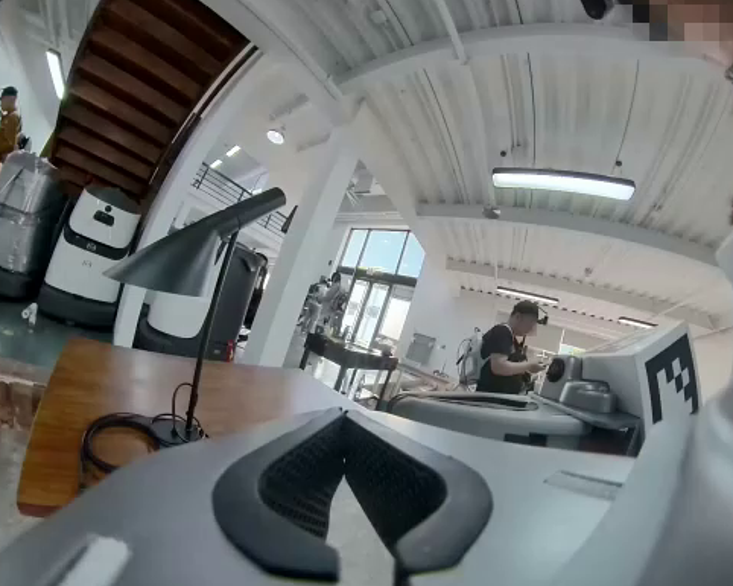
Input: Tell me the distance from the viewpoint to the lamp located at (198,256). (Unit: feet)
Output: Looks like 0.9 ft.
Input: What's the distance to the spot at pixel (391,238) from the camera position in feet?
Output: It's 23.3 ft away.
